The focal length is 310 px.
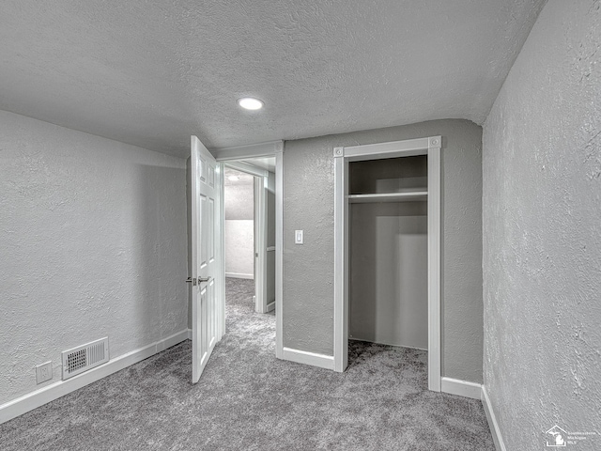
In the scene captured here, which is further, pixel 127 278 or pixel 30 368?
pixel 127 278

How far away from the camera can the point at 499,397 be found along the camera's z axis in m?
1.70

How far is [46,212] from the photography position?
2.29 meters

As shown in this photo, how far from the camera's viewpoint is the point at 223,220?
3459mm

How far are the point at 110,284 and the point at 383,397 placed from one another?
2.42m

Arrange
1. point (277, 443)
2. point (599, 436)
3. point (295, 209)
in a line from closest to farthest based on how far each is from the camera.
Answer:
point (599, 436) < point (277, 443) < point (295, 209)

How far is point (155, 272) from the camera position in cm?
315

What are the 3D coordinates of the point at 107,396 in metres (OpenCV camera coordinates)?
(-1.43, 1.26, 2.33)

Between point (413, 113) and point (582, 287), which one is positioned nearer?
point (582, 287)

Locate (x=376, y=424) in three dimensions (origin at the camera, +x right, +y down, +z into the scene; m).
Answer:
(0.48, 1.26, 1.99)

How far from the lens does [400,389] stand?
2395mm

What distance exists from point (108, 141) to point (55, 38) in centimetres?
158

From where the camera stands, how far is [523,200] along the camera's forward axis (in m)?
1.29

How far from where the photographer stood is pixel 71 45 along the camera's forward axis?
1.33 metres

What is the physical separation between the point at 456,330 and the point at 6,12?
2927 millimetres

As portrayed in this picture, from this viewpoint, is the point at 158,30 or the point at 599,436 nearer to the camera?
the point at 599,436

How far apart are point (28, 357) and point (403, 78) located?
118 inches

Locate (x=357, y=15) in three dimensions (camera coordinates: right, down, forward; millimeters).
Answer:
(207, -764, 1144)

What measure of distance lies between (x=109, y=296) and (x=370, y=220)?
2.56 metres

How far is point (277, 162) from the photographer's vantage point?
290cm

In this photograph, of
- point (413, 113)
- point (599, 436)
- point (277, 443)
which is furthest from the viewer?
point (413, 113)

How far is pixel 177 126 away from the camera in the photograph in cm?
243

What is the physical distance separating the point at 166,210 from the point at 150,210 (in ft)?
0.62
